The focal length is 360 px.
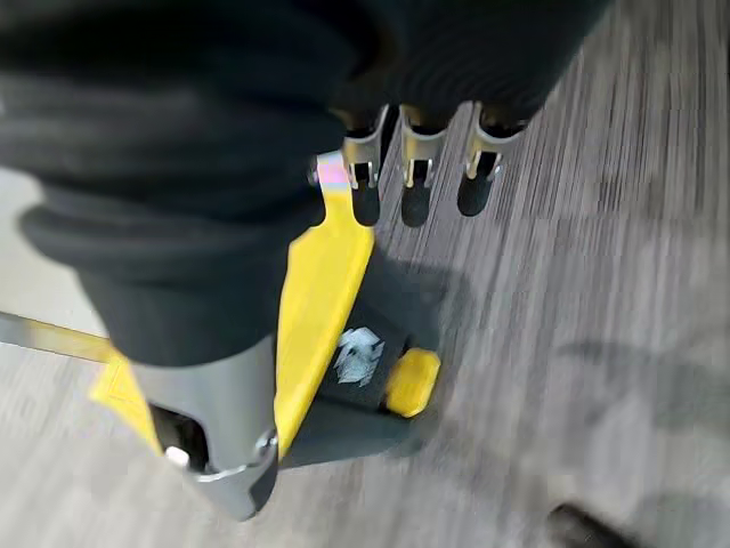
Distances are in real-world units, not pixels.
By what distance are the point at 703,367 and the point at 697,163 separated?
1.118ft

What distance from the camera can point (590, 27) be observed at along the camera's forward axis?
0.226ft

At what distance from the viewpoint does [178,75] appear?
37 mm

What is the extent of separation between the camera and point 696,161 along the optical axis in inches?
23.43

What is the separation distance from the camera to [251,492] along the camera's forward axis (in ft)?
0.237

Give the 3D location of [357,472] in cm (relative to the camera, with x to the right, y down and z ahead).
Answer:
(1.8, 34.0, 68.1)

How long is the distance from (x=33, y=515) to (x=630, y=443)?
1596 mm

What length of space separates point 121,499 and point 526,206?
4.007ft

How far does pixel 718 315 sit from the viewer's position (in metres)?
0.514

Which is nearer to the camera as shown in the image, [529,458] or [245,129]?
[245,129]

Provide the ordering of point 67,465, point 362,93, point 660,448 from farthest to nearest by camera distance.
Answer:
point 67,465 > point 660,448 > point 362,93

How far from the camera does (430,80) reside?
0.225 ft

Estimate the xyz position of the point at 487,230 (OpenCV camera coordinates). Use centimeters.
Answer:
(28.4, -12.5, 73.2)

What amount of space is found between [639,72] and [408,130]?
0.860 m

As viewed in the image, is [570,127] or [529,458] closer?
[529,458]

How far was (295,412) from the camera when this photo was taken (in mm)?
341

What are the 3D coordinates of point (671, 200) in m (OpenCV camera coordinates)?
(0.535, -0.151, 0.594)

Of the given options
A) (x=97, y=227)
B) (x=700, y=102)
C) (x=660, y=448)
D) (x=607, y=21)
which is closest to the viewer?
(x=97, y=227)

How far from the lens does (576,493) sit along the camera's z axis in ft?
1.705

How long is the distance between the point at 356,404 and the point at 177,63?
0.454 meters

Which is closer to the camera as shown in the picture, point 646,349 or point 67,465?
point 646,349

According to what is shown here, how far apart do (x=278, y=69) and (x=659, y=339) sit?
27.22 inches

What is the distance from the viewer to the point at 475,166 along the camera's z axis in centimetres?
14.2
